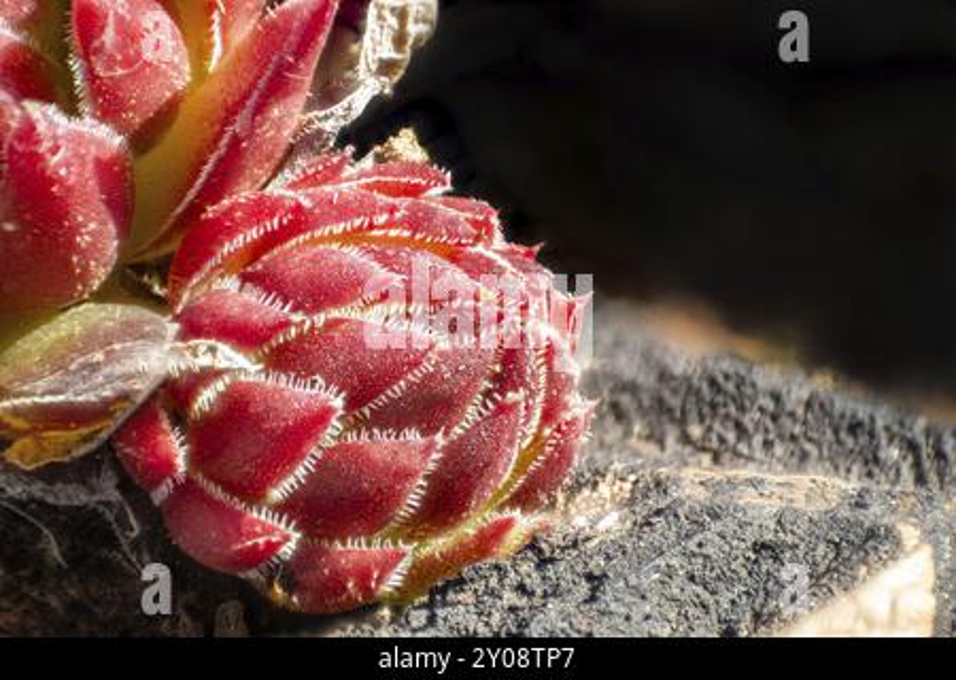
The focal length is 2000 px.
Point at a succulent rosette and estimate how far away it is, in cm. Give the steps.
Pixel: (360, 389)
Opposite edges: (224, 568), (491, 211)
Size in pixels = √((491 - 224)² + (568 - 211)²) = 446 px
Physical size ≈ 2.3 cm
Depth = focal length × physical size / size in pixels = 2000 × 2.3 / 446 = 10.3 cm
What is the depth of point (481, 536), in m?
0.109
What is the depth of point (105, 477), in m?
0.106
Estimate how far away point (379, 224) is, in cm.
10.5
